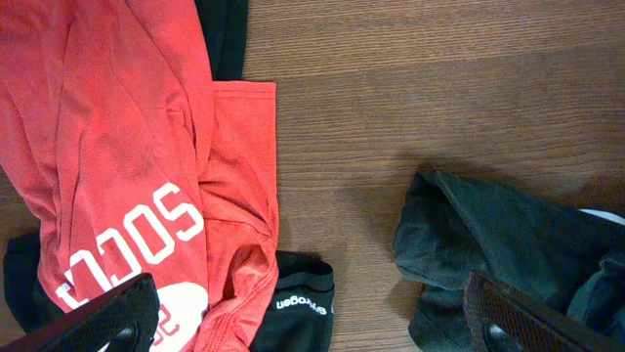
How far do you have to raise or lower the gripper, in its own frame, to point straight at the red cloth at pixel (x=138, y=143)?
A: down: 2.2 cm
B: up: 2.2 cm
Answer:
A
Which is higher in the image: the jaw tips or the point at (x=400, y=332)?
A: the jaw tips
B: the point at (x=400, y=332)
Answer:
A
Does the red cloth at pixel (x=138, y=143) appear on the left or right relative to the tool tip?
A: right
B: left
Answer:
B
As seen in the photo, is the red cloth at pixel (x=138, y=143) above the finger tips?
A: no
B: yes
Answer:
B
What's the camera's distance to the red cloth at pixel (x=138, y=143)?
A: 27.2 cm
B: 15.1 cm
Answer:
A
